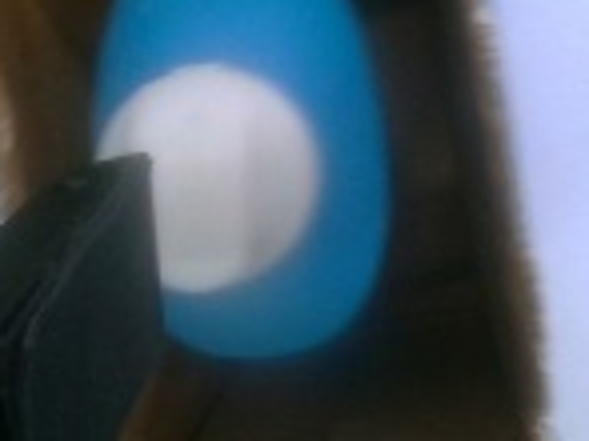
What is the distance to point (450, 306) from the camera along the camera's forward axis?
12.17 inches

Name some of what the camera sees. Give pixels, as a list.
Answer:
- bottle (246, 162)

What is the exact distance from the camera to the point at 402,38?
30.9cm

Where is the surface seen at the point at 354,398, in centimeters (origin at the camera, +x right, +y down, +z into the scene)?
(1.7, 5.0, 24.9)

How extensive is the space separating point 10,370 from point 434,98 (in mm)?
257

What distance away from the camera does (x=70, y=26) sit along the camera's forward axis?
0.210 metres

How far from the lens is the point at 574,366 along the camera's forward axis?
0.321m

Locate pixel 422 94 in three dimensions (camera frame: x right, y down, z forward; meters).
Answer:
(0.047, -0.046, 0.311)

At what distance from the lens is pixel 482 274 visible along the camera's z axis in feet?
1.005

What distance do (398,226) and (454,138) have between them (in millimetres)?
38

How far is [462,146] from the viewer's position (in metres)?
0.307

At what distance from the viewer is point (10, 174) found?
17.0cm

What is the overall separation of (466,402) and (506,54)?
0.461 ft

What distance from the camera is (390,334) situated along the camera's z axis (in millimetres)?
297

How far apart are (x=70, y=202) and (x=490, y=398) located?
0.158 m
